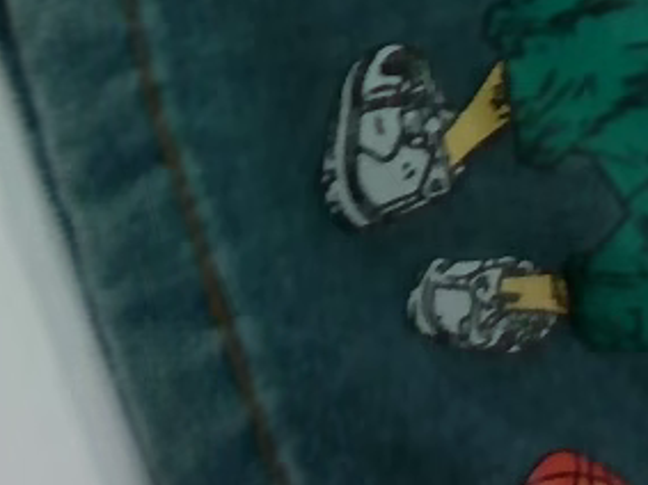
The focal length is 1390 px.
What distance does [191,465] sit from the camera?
0.20 metres

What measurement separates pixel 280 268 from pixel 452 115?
37 millimetres

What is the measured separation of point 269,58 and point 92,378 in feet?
0.17

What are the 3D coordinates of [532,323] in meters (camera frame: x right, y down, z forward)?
(0.032, 0.012, 0.220)

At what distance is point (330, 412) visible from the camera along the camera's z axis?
202mm

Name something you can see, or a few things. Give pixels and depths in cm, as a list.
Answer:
- hem (138,248): 19.2 cm

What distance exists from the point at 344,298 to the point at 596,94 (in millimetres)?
53

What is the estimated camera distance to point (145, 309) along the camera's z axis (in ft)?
0.63

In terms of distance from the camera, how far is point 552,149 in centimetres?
21.9

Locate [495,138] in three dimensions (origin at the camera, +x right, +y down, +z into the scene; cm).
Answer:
(2.6, -1.6, 21.6)

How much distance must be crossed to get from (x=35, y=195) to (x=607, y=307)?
0.09 m

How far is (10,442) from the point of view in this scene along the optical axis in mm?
186

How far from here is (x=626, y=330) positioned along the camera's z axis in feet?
0.74

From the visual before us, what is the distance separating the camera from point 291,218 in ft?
0.66

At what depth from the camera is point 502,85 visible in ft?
0.71
